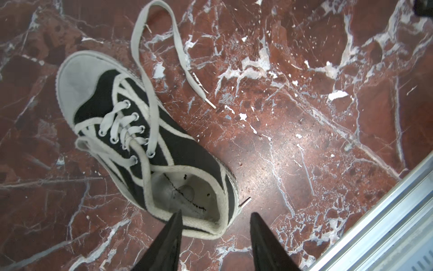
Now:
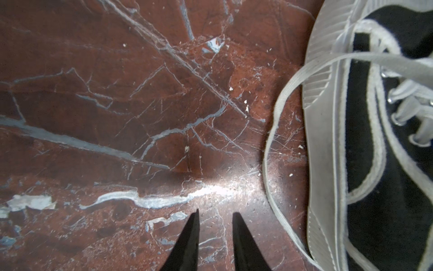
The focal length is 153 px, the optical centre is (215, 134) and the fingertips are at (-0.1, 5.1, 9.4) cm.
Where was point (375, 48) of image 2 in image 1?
[87, 133]
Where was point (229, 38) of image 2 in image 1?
[64, 152]
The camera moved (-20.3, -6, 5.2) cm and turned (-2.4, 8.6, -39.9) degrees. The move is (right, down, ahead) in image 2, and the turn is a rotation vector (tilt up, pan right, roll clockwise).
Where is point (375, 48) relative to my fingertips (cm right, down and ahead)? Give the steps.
In image 1: (87, 133)
Lens distortion: small
Without the rotation = (87, 133) rotated by (2.4, -8.6, 39.9) degrees = (81, 23)
Shift in x = 81 - 375 = -294 px
Pixels from centre = 81 - 215 = -134 px
Depth = (focal length * move right - pixels from centre * move ahead) / shift = (153 * (-20.3) - (-134) * 5.2) / (-294) = (-3105.9 - (-696.8)) / (-294) = -2409.1 / (-294) = 8.2 cm
Right of the camera: about 8.6 cm
Down from the camera: about -4.3 cm
From the fingertips = (right, down, depth) - fingertips = (8.6, -4.3, 8.2) - (-0.1, 5.1, 9.4) = (8.7, -9.4, -1.2) cm
Would the fingertips close on that exact spot? no
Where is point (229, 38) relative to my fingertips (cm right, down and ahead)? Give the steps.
In image 1: (64, 152)
Lens distortion: small
Without the rotation = (64, 152) rotated by (2.4, -8.6, 39.9) degrees = (42, 20)
Shift in x = 42 - 229 = -187 px
Pixels from centre = 42 - 215 = -173 px
Depth = (focal length * move right - pixels from centre * move ahead) / shift = (153 * (-20.3) - (-173) * 5.2) / (-187) = (-3105.9 - (-899.6)) / (-187) = -2206.3 / (-187) = 11.8 cm
Right of the camera: about 1.1 cm
Down from the camera: about -7.0 cm
From the fingertips = (right, down, depth) - fingertips = (1.1, -7.0, 11.8) - (-0.1, 5.1, 9.4) = (1.2, -12.1, 2.4) cm
Would the fingertips close on that exact spot? no
